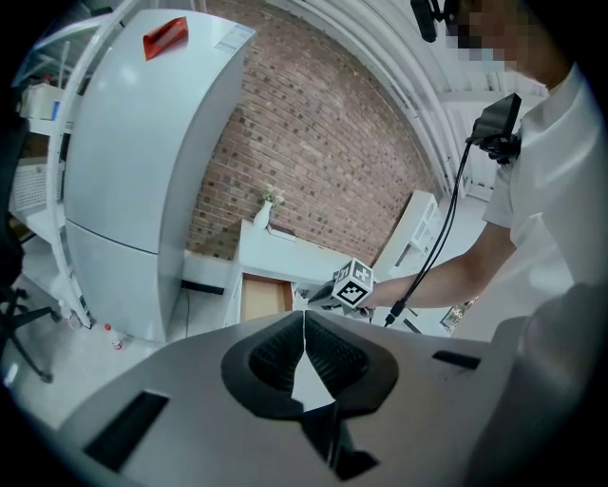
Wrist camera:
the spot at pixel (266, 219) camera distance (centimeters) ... 106.1
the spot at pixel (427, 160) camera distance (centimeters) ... 174.9
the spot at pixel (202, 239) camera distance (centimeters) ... 100.9
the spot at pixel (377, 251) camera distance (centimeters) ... 203.0
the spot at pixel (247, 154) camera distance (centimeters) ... 90.4
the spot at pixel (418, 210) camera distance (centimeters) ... 165.9
